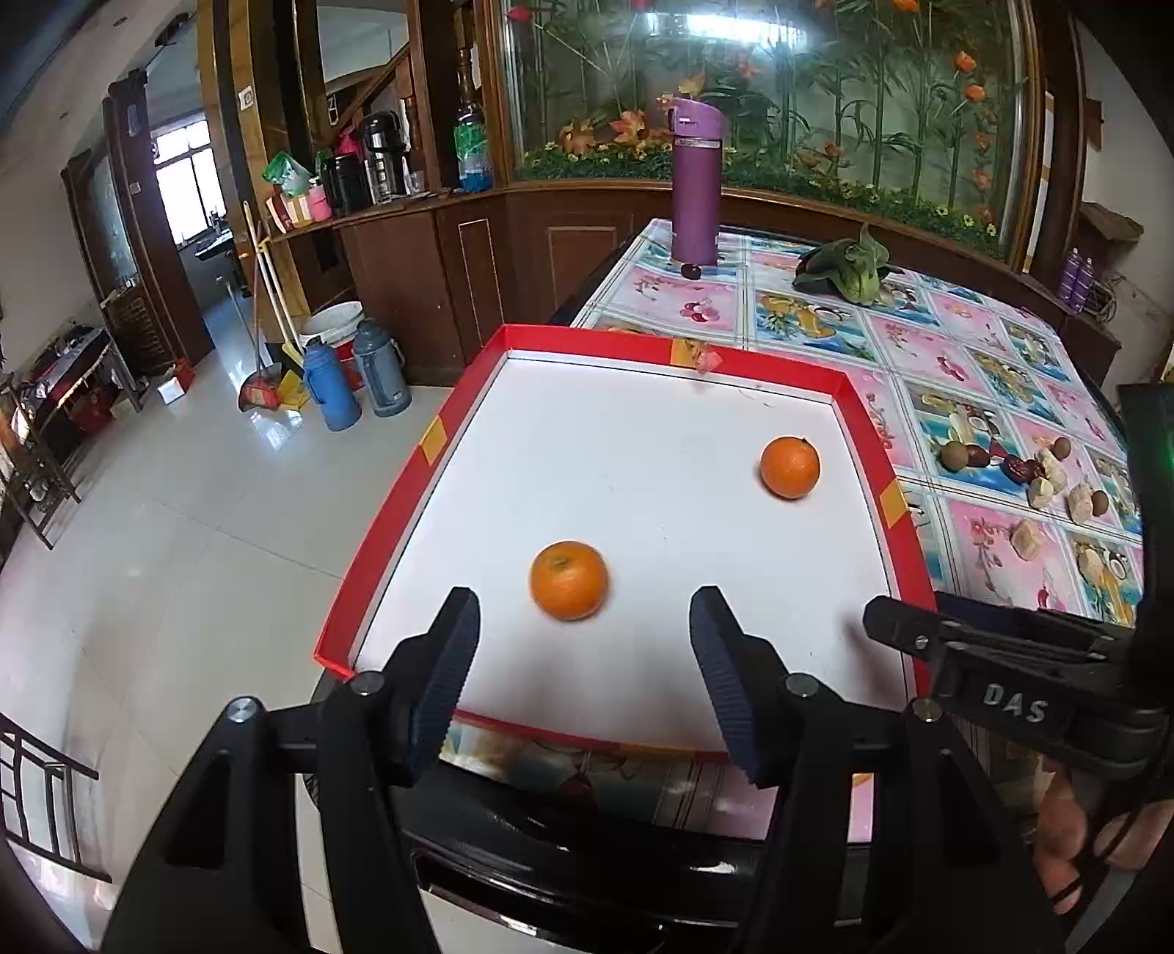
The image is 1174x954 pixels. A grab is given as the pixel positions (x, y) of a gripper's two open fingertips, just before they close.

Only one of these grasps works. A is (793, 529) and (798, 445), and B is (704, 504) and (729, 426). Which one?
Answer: A

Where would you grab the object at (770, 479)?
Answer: [[727, 447], [838, 520]]

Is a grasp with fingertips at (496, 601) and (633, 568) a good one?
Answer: Yes

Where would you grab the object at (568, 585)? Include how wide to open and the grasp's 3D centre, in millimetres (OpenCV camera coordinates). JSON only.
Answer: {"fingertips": [[506, 595], [630, 587]], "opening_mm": 54, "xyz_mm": [-6, 47, 191]}

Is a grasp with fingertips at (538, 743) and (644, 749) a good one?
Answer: No

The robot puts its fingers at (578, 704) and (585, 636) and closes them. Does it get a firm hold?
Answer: No

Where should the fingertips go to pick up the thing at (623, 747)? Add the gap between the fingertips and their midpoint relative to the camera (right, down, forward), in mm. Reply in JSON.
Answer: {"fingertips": [[586, 779], [598, 714]], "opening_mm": 27, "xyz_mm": [4, 97, 147]}

